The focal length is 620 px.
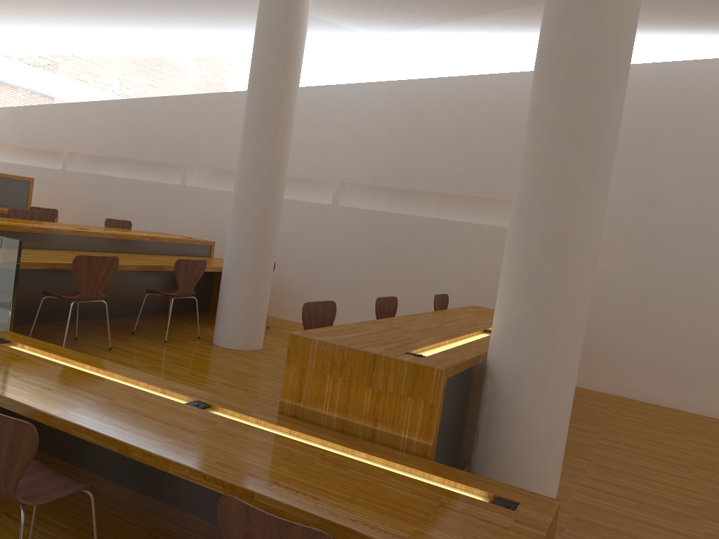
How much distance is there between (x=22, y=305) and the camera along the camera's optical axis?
4919 mm

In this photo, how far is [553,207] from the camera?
2788mm

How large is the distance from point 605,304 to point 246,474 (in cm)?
444

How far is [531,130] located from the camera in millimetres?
2897

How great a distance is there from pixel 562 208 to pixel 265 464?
1673mm

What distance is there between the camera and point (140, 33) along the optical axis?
8.04 metres

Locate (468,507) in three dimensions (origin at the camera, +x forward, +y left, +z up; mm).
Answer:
(2142, -376, -820)

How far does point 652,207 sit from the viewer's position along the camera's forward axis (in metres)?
5.54

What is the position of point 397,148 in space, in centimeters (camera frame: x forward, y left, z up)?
(661, -40, 129)

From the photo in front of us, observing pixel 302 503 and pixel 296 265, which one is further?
pixel 296 265

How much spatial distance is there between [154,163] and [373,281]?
146 inches

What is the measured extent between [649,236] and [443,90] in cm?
246

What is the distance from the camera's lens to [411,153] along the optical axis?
257 inches

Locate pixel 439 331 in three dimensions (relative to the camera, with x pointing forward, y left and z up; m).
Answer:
(3.65, -0.47, -0.36)

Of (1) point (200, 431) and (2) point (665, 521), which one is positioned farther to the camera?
(2) point (665, 521)

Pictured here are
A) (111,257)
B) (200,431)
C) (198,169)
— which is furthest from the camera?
(198,169)

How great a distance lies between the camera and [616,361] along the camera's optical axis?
223 inches

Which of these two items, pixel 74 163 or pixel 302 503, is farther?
pixel 74 163

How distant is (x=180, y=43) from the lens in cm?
807

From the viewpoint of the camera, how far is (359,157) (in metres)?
6.80

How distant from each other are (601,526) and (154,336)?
3787 millimetres

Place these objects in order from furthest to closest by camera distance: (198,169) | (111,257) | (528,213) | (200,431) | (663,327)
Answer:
1. (198,169)
2. (663,327)
3. (111,257)
4. (528,213)
5. (200,431)

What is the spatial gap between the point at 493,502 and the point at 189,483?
157 centimetres
